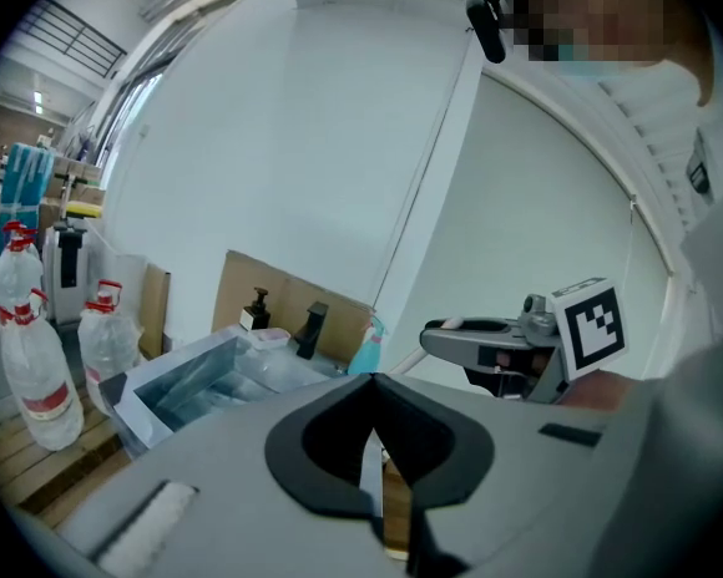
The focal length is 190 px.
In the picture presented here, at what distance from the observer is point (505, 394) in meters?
0.151

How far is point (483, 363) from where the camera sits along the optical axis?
0.488 ft

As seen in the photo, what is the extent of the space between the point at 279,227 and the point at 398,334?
0.669 m

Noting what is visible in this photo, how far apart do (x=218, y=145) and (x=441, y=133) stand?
94.2 centimetres

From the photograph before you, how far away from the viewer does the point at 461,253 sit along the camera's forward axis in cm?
78.3

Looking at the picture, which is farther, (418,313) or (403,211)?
(418,313)

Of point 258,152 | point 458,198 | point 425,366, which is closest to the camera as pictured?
point 258,152

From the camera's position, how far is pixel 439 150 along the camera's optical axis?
54.7 cm

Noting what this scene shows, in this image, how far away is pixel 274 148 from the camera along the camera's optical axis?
587mm

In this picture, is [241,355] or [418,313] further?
[418,313]

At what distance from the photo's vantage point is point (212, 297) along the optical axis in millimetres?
660

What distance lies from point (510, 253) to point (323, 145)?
0.955 metres

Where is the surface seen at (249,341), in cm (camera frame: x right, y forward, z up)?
(-32.8, 50.1, -15.7)

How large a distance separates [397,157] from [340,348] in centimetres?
69.3

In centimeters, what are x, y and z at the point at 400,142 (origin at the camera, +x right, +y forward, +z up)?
(13.8, 56.1, 52.7)

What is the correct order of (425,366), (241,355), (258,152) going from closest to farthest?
(241,355), (258,152), (425,366)

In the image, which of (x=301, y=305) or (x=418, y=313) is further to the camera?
(x=418, y=313)

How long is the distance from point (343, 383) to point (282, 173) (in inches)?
29.44

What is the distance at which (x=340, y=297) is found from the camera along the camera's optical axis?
2.022 feet

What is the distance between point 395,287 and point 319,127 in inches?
26.15

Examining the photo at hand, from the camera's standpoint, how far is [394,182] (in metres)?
0.582

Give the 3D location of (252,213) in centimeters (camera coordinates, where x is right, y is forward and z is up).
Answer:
(-41.0, 62.1, 28.0)

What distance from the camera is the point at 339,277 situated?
2.064 feet
